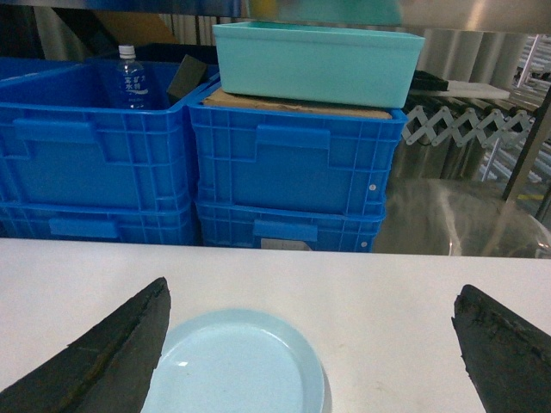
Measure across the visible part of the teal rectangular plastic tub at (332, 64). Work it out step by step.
Actual size ≈ 29.4 cm
Edge pixels: (219, 56), (413, 71)
Apparent size = √((413 - 219)² + (71 - 56)²) = 195 px
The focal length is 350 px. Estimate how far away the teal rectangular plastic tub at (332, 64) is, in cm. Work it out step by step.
Depth = focal length × actual size / apparent size = 350 × 29.4 / 195 = 52.8 cm
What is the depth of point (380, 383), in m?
0.35
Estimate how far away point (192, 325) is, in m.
0.40
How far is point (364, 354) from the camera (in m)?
0.38
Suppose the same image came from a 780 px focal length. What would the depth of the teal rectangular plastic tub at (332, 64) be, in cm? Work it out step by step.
Depth = focal length × actual size / apparent size = 780 × 29.4 / 195 = 117.6 cm
